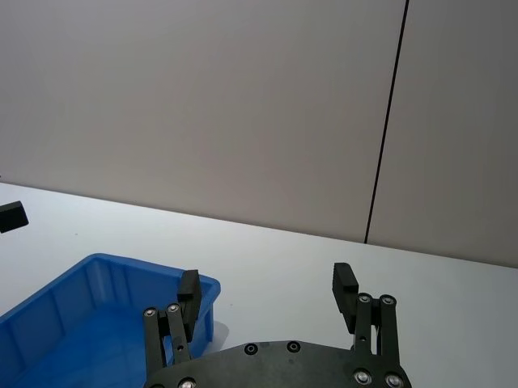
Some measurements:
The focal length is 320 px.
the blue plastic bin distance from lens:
37.2cm
